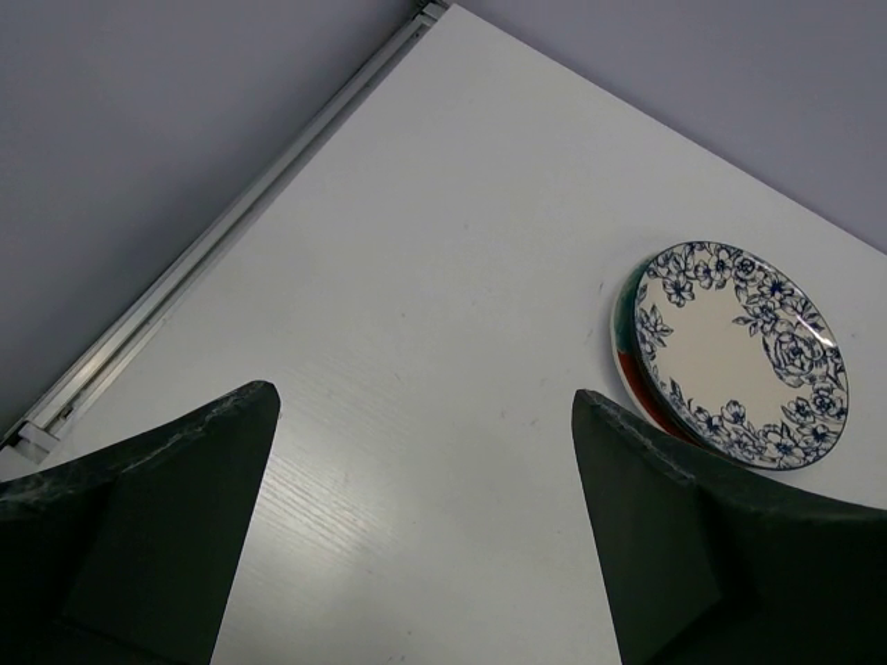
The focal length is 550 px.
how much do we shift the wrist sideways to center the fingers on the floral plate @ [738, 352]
Best guess: 26.9 cm to the right.

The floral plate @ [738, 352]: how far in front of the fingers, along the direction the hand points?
It's 21.9 cm.

